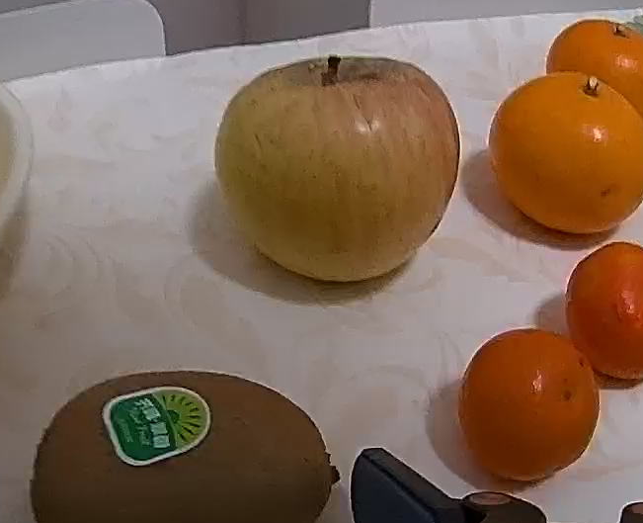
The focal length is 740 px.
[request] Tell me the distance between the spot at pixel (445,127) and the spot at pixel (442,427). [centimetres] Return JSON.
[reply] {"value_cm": 8.2}
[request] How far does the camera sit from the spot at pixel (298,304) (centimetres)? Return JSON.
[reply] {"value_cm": 22.0}
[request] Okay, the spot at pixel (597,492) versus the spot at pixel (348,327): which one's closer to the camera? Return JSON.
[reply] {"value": "spot at pixel (597,492)"}
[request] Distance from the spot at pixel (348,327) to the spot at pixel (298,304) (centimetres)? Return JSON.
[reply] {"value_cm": 1.7}
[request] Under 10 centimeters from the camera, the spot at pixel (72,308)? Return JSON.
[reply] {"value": false}
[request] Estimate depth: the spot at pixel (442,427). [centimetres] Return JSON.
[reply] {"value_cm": 18.9}
